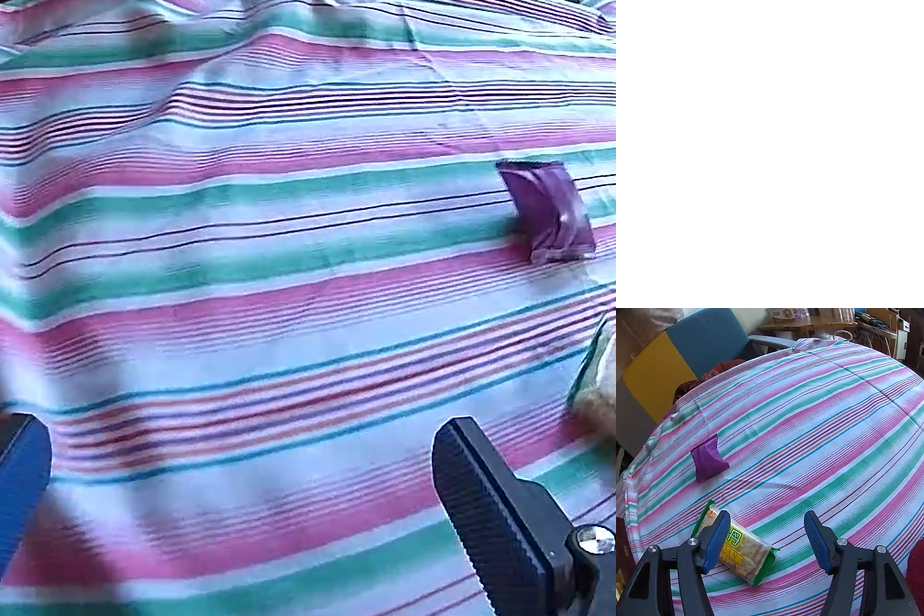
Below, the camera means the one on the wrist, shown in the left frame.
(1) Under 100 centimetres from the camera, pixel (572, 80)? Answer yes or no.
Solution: yes
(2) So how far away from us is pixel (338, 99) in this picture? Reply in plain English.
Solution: Pixel (338, 99) sits 33.5 centimetres from the camera.
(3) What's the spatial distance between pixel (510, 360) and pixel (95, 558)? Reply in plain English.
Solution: Pixel (510, 360) and pixel (95, 558) are 19.5 centimetres apart.
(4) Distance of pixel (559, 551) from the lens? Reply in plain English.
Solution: Along the camera's viewing axis, pixel (559, 551) is 7.4 centimetres out.
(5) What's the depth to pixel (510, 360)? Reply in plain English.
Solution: The distance from the camera to pixel (510, 360) comes out to 25.3 centimetres.
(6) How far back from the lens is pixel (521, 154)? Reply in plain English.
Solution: From the lens, pixel (521, 154) is about 34.6 centimetres away.
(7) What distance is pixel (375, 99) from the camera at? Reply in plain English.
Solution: The estimated depth of pixel (375, 99) from the camera is 34.3 centimetres.
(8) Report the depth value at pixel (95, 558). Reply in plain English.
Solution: Pixel (95, 558) is at a depth of 16.3 centimetres.
